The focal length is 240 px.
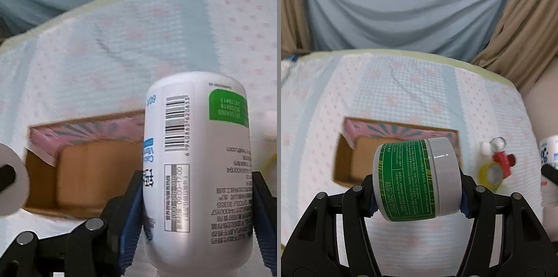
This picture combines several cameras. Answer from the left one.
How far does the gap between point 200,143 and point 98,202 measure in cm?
42.7

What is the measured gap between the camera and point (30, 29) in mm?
1118

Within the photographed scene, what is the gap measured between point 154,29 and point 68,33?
1.025 feet

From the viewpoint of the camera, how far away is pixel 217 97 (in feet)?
0.30

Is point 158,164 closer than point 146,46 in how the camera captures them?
Yes

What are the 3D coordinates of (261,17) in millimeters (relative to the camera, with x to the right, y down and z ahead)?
(269, -275, 447)

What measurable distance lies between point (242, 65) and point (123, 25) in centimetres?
34.7

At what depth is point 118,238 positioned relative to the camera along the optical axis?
0.08 metres

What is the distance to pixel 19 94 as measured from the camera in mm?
712

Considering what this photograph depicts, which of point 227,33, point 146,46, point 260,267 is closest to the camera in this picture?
point 260,267

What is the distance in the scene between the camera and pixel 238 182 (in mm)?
88

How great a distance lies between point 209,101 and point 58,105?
58.2cm

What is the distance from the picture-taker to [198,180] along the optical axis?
8.6cm

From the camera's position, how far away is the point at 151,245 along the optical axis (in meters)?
0.10

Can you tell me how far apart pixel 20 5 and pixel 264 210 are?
1.27 metres

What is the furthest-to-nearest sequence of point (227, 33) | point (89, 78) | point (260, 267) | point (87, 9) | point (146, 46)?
1. point (87, 9)
2. point (89, 78)
3. point (146, 46)
4. point (227, 33)
5. point (260, 267)

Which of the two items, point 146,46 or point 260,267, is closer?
point 260,267

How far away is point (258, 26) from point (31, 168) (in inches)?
22.88

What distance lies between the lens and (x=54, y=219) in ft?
1.70

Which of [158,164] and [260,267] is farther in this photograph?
[260,267]

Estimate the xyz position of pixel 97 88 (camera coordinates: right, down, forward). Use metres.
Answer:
(-0.101, -0.117, 0.574)

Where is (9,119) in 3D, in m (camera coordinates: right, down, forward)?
(-0.417, -0.048, 0.695)

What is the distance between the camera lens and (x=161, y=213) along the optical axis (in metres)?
0.09
